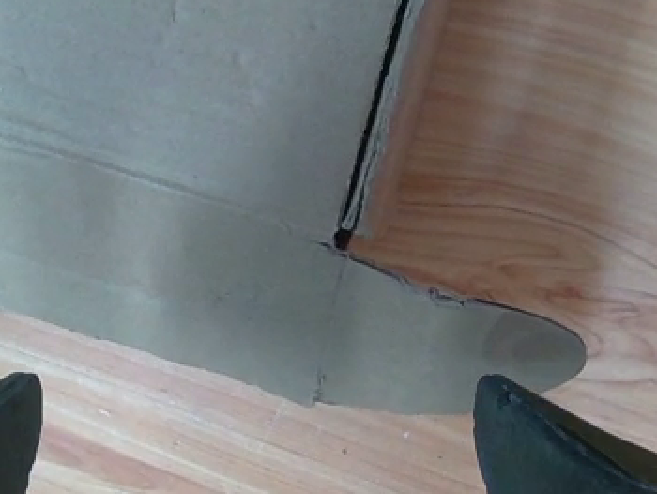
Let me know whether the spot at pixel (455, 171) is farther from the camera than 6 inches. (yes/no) Yes.
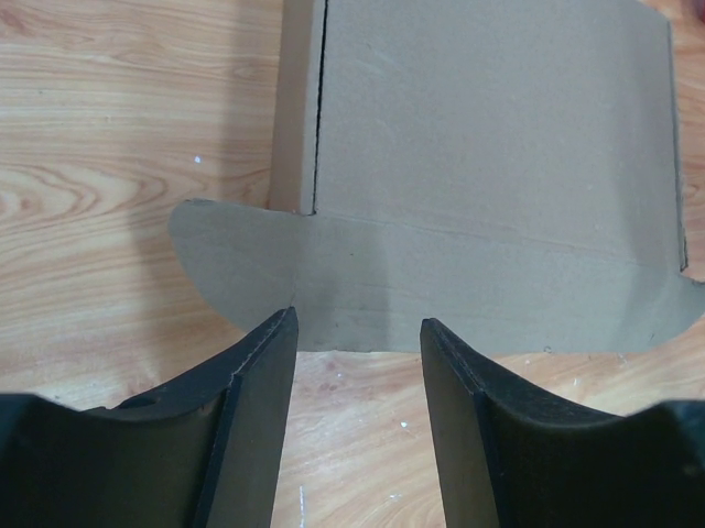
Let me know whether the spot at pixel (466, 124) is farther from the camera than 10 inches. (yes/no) No.
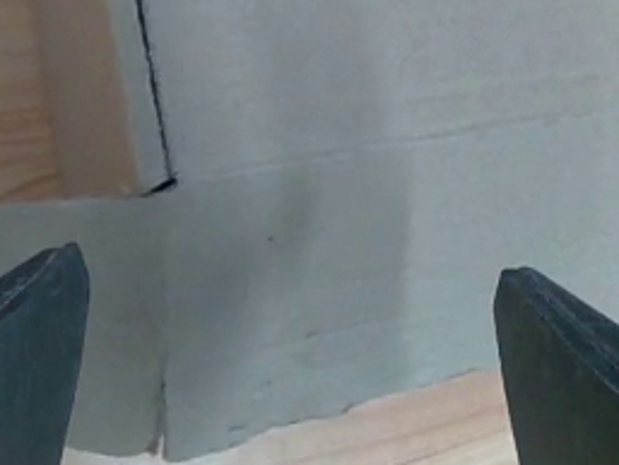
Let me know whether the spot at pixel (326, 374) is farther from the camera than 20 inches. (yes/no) No.
